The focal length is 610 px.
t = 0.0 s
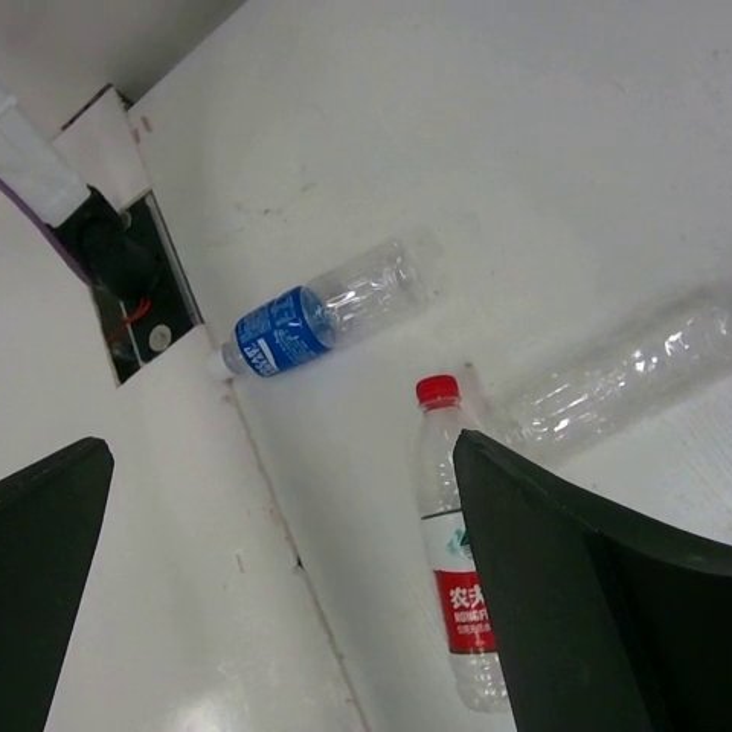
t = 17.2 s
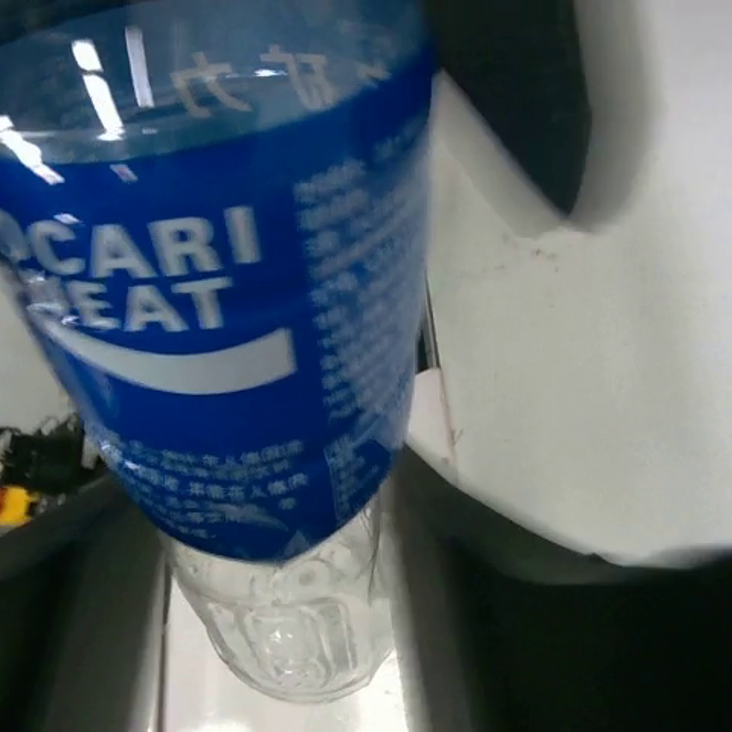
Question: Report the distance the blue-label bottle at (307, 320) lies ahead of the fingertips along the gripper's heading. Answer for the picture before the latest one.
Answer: 27.6cm in the pointing direction.

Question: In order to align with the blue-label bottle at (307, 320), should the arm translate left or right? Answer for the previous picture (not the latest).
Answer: From what I can see, right.

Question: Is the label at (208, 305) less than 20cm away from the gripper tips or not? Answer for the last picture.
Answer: Yes

